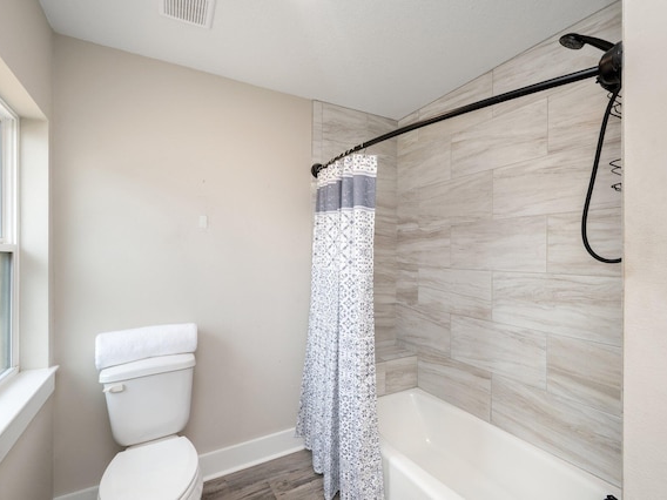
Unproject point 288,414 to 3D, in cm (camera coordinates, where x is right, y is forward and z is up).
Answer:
(-32, 205, -117)

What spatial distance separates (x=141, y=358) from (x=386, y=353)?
1635 millimetres

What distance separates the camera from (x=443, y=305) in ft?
6.71

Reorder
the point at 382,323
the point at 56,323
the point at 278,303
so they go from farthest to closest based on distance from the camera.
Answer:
the point at 382,323, the point at 278,303, the point at 56,323

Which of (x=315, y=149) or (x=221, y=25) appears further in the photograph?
(x=315, y=149)

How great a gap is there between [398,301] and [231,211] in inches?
58.3

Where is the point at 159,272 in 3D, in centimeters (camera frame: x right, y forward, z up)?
(-101, 167, -13)

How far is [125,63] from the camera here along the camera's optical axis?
5.25 ft

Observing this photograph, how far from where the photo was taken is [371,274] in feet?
4.96

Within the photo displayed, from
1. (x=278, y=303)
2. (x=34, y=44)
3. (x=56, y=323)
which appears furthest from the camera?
(x=278, y=303)

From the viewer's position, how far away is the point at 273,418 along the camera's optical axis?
2.00m

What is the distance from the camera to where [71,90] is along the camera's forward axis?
4.87 feet

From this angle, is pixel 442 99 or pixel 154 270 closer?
pixel 154 270

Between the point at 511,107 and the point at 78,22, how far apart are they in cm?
229

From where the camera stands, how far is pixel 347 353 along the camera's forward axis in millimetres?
1529

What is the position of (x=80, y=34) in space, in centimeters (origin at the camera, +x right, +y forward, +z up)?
(-131, 147, 111)

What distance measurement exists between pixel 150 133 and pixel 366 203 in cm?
131

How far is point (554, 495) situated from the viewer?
4.65ft

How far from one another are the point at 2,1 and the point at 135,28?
56 cm

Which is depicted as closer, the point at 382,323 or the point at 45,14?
the point at 45,14

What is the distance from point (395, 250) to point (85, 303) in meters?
2.08

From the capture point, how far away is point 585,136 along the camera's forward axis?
139 cm

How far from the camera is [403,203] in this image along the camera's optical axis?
2.41 m
